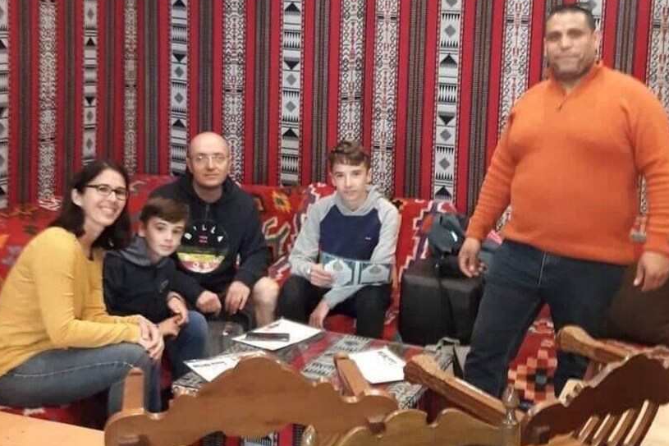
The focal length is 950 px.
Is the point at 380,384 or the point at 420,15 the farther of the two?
the point at 420,15

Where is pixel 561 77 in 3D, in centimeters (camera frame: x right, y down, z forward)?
(64, -41, 270)

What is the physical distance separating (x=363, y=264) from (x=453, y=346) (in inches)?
24.8

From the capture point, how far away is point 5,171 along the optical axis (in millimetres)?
3837

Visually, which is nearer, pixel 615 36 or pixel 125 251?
pixel 125 251

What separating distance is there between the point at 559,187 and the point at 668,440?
92 centimetres

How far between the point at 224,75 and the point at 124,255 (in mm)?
1646

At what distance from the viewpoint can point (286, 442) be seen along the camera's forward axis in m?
2.63

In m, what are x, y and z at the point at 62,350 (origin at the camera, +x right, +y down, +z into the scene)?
(-0.81, 0.38, 2.84)

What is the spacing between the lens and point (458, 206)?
171 inches

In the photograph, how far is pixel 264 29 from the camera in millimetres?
4495

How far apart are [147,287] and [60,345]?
1.66ft

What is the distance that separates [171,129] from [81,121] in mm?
572

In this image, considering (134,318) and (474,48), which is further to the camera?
(474,48)

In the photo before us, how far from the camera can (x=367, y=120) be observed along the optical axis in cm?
443

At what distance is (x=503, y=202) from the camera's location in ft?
9.75

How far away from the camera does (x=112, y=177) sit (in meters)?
2.92

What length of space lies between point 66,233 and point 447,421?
1.68m

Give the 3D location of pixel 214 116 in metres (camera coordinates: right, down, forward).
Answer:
(-0.59, -0.52, 4.66)

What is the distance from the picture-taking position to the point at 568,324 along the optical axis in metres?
2.73

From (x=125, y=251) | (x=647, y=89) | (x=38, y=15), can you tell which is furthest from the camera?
(x=38, y=15)

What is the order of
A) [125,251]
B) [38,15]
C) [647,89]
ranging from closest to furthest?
[647,89] → [125,251] → [38,15]

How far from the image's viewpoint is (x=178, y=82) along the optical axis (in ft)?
15.4
